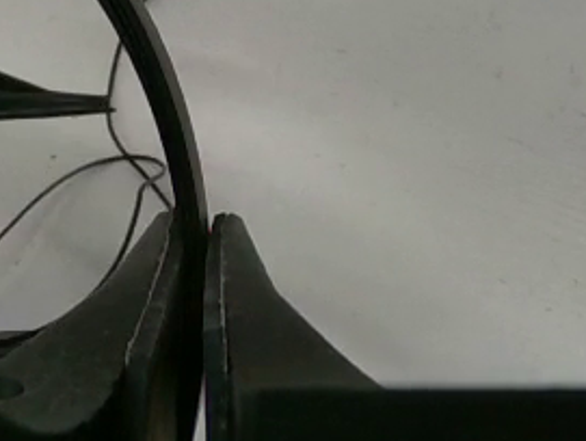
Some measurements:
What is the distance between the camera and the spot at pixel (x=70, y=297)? In camera coordinates, the spot at pixel (x=70, y=297) has a depth of 457 millimetres.
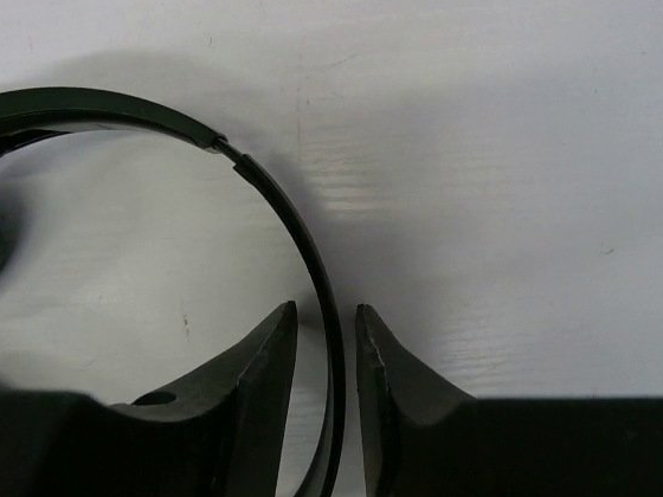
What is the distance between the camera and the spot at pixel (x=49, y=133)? In camera coordinates, the spot at pixel (x=49, y=133) has a depth of 146 millimetres.
